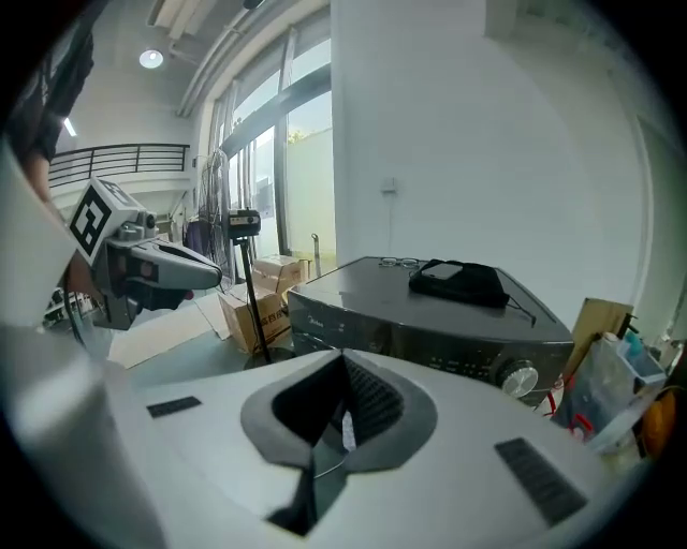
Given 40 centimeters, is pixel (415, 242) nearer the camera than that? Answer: No.
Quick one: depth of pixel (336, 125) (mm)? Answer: Its depth is about 902 millimeters.
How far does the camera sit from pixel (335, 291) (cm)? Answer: That's 37.3 centimeters.
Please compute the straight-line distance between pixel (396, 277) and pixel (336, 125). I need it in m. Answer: Roughly 1.139 meters in a straight line.
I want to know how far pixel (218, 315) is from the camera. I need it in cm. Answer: 173.9 centimeters, roughly.
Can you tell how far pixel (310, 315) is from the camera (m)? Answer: I'd say 0.346 meters.
